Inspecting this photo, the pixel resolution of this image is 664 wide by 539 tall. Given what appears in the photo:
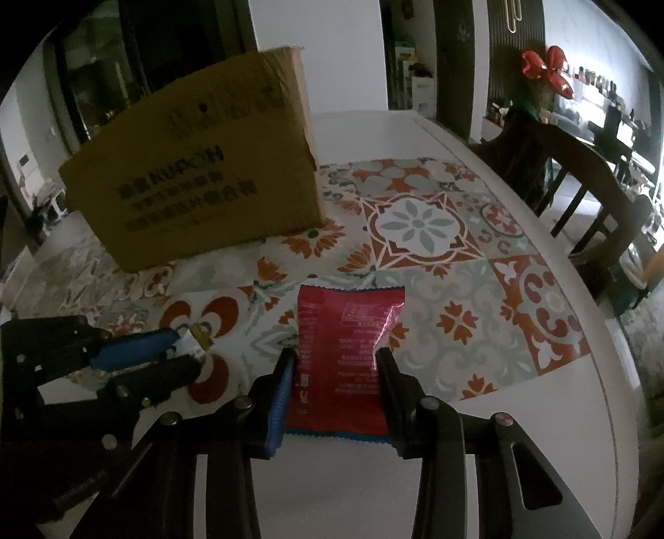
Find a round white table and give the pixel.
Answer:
[553, 428]

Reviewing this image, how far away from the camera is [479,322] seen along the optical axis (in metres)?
0.142

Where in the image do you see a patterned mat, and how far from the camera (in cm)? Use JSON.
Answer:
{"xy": [419, 224], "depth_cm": 20.5}

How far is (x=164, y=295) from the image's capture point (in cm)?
18.7

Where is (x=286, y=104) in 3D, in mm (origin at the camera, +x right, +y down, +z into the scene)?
(-30, -111, 127)

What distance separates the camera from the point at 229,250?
0.693 ft

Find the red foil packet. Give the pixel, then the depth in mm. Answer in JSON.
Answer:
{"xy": [345, 353], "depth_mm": 106}

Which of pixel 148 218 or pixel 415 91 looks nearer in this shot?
pixel 148 218

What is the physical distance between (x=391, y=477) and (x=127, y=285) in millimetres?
286

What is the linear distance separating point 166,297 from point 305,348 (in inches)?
5.96

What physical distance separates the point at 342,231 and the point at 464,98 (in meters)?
2.788

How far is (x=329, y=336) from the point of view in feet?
0.373

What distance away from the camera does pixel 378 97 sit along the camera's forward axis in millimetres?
1018

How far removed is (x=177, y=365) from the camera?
105 mm

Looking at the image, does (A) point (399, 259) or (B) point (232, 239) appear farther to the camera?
(B) point (232, 239)

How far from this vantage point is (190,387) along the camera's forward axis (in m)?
0.134

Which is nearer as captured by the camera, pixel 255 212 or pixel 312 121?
pixel 255 212

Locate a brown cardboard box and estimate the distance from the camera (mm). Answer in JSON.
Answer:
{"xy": [199, 174], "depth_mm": 153}

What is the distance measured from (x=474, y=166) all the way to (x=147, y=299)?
395 mm

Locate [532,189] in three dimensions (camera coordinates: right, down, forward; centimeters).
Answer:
(38.4, -18.9, 36.6)

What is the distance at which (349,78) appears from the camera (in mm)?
933
